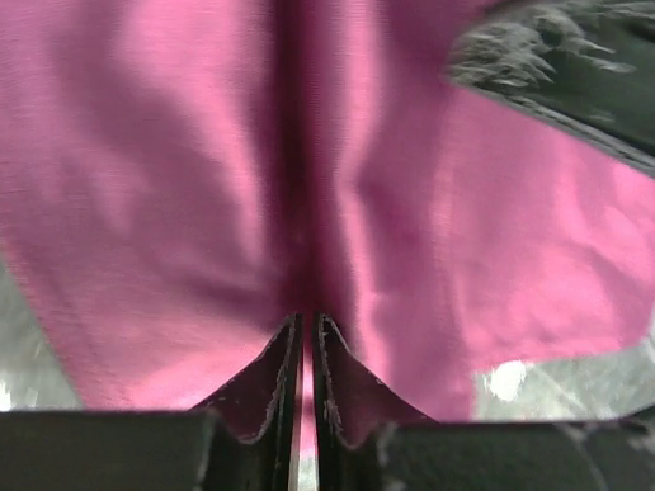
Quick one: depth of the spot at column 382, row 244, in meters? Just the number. 0.161
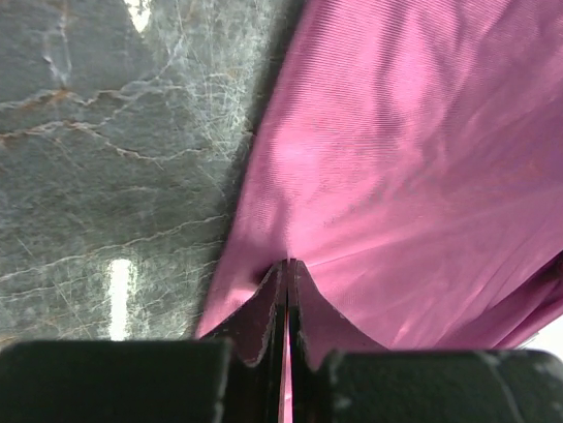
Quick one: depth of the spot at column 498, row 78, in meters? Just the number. 0.150
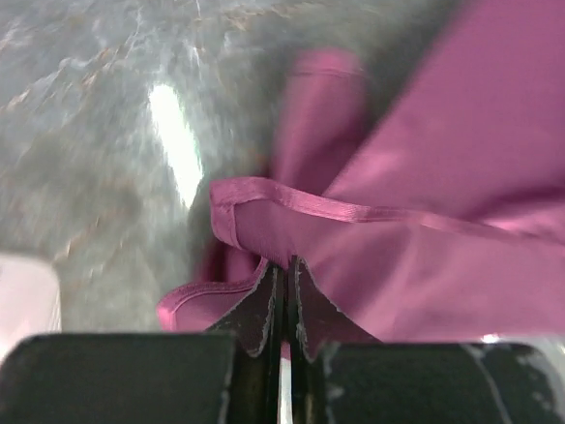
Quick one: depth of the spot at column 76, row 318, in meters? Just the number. 0.267
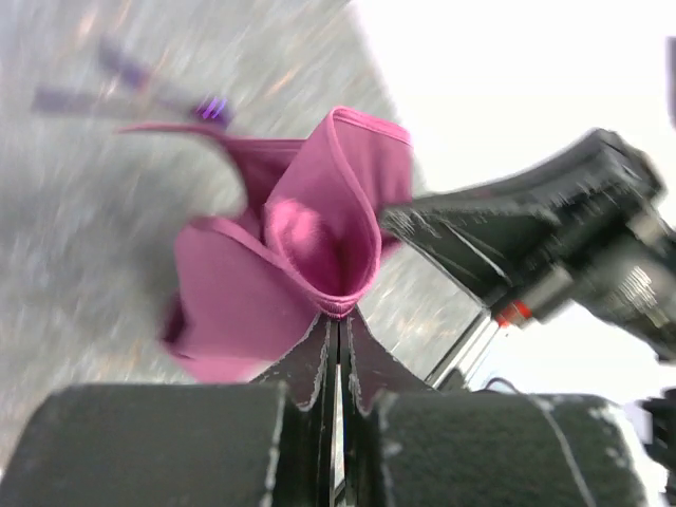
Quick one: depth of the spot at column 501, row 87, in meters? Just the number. 0.712
